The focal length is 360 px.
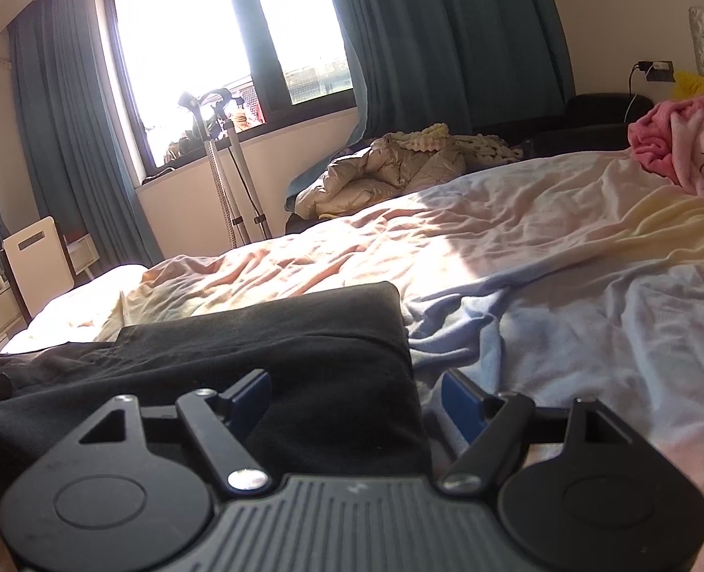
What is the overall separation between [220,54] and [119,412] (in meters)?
2.112

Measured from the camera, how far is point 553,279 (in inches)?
12.16

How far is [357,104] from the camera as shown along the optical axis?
1544 mm

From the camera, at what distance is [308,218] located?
132.5cm

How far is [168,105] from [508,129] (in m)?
1.855

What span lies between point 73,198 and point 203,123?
1039mm

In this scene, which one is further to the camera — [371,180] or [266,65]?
[266,65]

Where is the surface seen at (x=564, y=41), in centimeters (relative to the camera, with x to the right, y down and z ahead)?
(113.9, -132.7, 137.7)

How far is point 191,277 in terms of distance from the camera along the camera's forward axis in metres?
0.507

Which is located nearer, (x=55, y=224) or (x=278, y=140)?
(x=55, y=224)

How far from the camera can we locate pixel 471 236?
0.465 metres

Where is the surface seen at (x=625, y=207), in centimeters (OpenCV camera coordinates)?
(38.8, -11.2, 40.0)

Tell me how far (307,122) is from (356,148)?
377 mm

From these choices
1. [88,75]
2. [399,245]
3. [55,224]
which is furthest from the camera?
[88,75]

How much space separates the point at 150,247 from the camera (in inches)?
68.92

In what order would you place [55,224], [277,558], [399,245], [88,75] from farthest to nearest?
[88,75]
[55,224]
[399,245]
[277,558]

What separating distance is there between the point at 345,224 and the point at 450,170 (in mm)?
704

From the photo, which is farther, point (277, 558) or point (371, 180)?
point (371, 180)

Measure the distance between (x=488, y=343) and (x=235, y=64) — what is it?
6.579 feet

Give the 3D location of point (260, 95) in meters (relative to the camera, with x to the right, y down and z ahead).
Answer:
(-0.481, -0.996, 1.676)

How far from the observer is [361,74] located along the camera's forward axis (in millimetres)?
1419

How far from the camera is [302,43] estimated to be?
1.574 metres

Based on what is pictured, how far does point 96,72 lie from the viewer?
1329 mm
